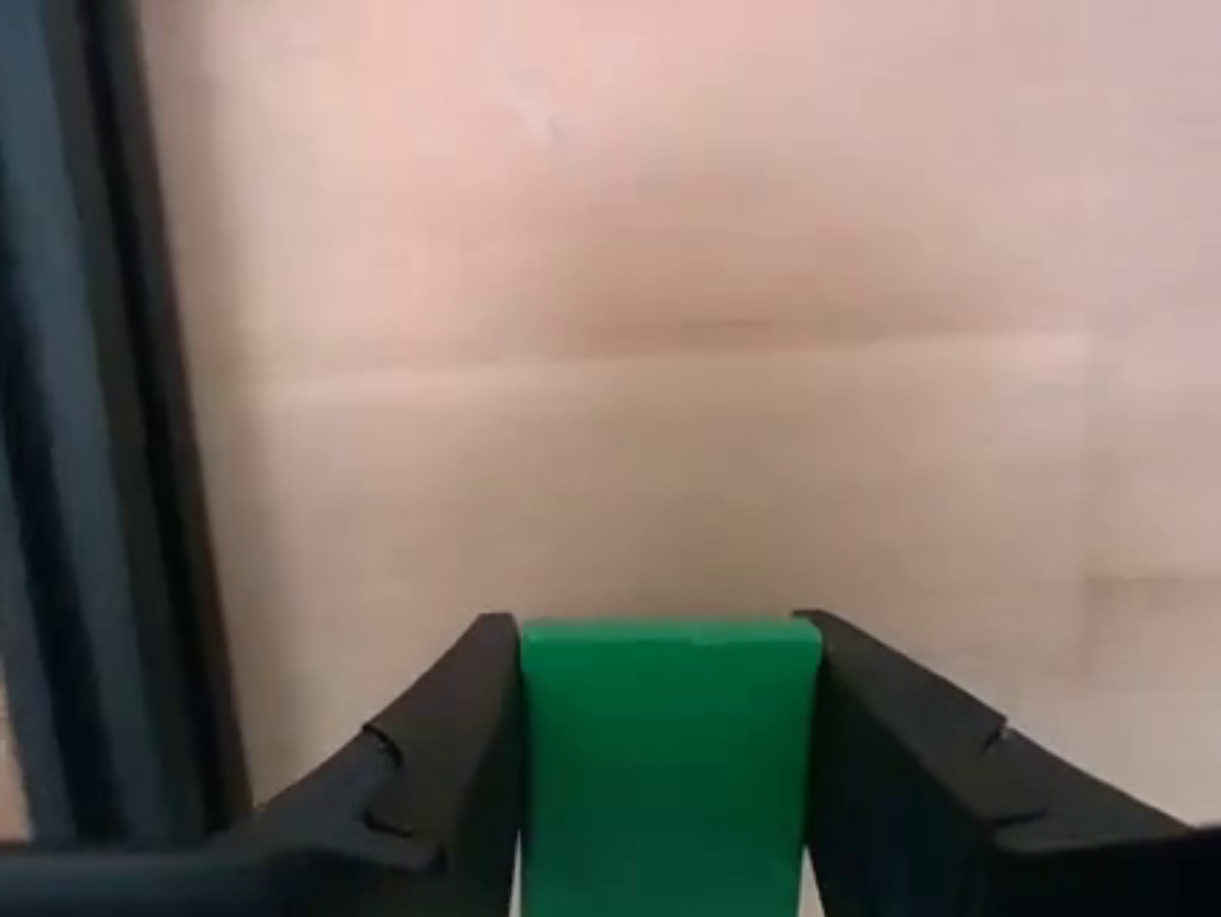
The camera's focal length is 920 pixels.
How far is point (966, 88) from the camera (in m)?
0.102
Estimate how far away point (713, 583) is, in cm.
11.7
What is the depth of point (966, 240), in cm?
10.6
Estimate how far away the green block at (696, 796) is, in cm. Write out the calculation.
True span ≈ 2.7 cm
Edge pixels: (530, 796), (803, 796)
Apparent span = 803 - 530 = 273 px
Distance from the camera = focal length · true span / apparent span = 920 · 2.7 / 273 = 9.1 cm
